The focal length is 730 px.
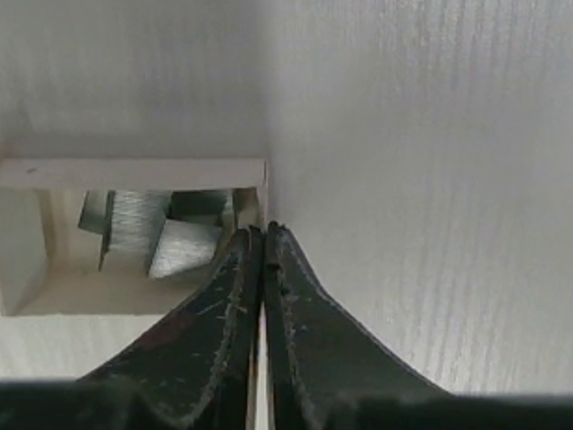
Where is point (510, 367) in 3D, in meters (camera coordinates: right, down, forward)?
(0.054, 0.036, 0.179)

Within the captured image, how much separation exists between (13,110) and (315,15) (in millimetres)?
62

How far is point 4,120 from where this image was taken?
14.2 centimetres

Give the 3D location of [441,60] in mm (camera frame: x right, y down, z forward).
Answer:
(30, -30, 138)

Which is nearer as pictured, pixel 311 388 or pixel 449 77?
pixel 311 388

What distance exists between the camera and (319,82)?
0.139 m

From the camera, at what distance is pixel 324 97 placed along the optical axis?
0.141m

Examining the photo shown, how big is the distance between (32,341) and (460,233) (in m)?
0.100

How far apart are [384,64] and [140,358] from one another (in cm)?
7.8

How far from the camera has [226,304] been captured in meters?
0.101

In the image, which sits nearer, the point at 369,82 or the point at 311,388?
the point at 311,388

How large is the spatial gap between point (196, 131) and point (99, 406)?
11.4 centimetres

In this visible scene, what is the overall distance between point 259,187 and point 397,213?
1.27 inches

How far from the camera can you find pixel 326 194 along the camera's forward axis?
152mm

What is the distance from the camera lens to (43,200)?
0.471 feet

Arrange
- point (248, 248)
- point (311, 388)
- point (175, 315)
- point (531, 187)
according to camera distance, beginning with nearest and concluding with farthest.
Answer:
point (311, 388) < point (175, 315) < point (248, 248) < point (531, 187)

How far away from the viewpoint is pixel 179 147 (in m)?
0.146

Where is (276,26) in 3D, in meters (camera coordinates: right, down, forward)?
(-0.002, -0.035, 0.134)

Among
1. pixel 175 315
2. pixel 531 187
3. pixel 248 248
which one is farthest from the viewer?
pixel 531 187

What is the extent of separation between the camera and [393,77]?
0.457ft

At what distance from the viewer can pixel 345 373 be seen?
0.080 metres

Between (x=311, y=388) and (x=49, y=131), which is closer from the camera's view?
(x=311, y=388)
